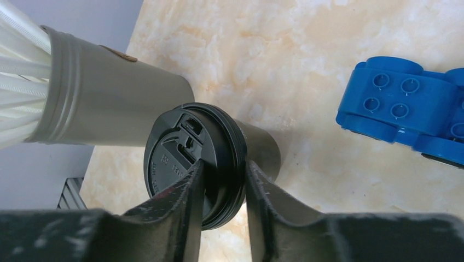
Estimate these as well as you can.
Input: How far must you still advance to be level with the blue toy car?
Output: 2.6 centimeters
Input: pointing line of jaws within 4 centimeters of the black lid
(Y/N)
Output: Y
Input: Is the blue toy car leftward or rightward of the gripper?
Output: right
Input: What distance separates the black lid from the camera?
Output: 15.3 centimeters
